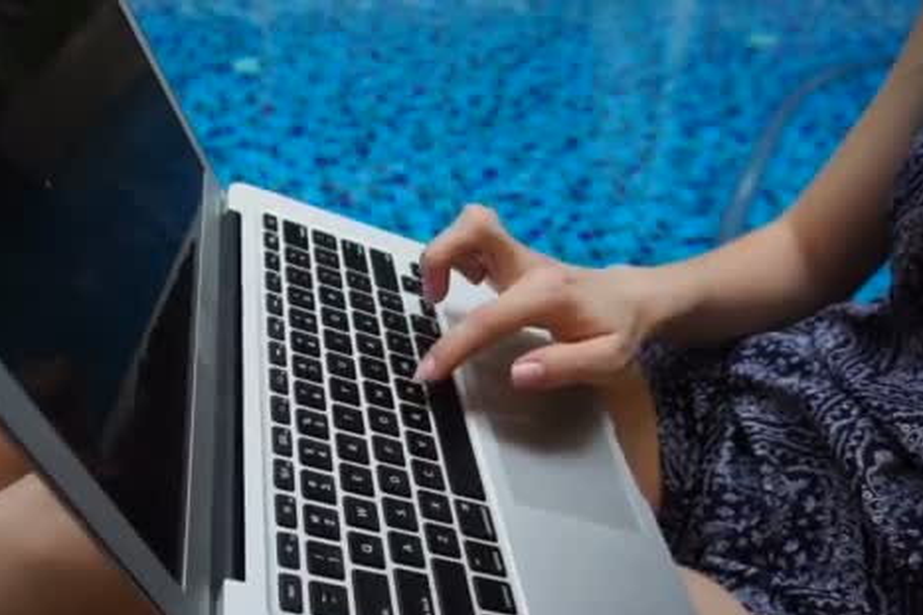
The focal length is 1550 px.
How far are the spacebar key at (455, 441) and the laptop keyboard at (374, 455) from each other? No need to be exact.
about 5 cm
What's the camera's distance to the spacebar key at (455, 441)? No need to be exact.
about 81 cm
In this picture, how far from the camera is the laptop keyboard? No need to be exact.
about 79 cm
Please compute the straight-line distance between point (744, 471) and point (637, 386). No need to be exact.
about 9 cm
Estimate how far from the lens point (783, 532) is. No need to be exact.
about 81 cm
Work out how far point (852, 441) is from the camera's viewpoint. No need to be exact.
about 80 cm
